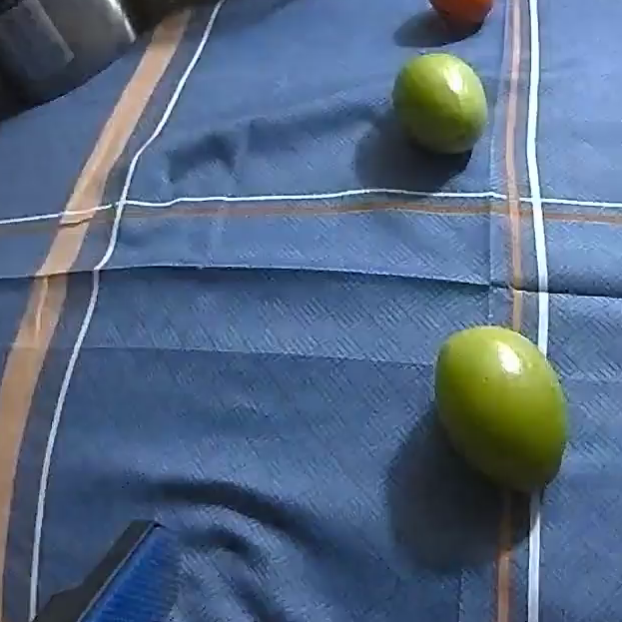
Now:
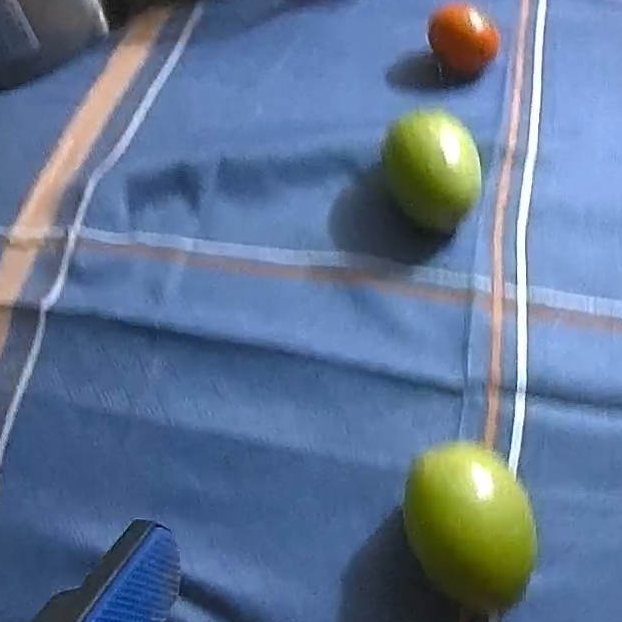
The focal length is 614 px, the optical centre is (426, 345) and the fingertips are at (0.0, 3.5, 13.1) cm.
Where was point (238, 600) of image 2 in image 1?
[286, 505]
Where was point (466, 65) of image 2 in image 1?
[466, 17]
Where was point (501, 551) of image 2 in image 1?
[535, 429]
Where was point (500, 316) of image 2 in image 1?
[518, 225]
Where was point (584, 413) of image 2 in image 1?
[607, 300]
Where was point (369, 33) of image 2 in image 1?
[375, 4]
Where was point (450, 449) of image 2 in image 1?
[478, 330]
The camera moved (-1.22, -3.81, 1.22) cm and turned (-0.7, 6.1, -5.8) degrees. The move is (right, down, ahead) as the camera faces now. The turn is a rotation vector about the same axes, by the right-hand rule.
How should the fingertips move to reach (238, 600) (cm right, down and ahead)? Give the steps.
In image 1: (286, 505)
Lens distortion: too large to triangulate
Estimated depth ≈ 18.5 cm
Right of the camera ≈ -6.3 cm
Down from the camera ≈ 8.5 cm
Offset = (right, down, depth) - fingertips = (-6.3, 8.5, 18.5) - (0.0, 3.5, 13.1) = (-6.3, 5.0, 5.4) cm
Between the fingers? no
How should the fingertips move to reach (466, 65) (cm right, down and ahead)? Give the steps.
In image 1: (466, 17)
Lens distortion: too large to triangulate
Estimated depth ≈ 27.8 cm
Right of the camera ≈ 2.0 cm
Down from the camera ≈ -13.7 cm
Offset = (right, down, depth) - fingertips = (2.0, -13.7, 27.8) - (0.0, 3.5, 13.1) = (2.0, -17.2, 14.7) cm
Between the fingers? no
